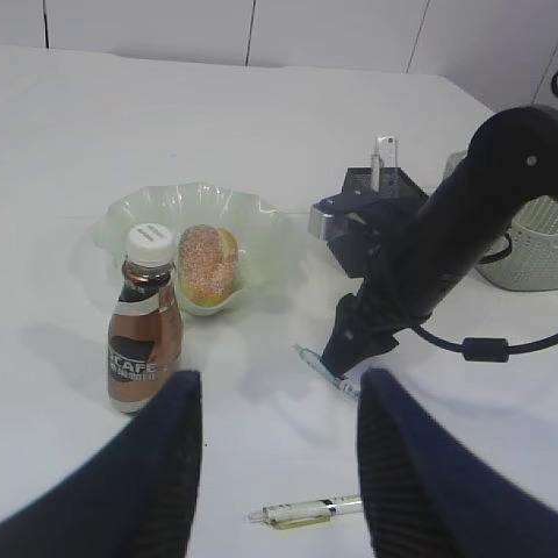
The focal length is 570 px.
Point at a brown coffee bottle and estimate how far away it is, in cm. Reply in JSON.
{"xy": [144, 349], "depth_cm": 42.4}
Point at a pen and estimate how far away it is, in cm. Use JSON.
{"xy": [286, 516], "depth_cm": 41.9}
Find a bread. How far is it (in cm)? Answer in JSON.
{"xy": [208, 250], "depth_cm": 56.9}
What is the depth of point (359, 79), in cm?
129.4
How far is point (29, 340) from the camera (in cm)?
52.2
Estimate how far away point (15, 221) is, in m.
0.664
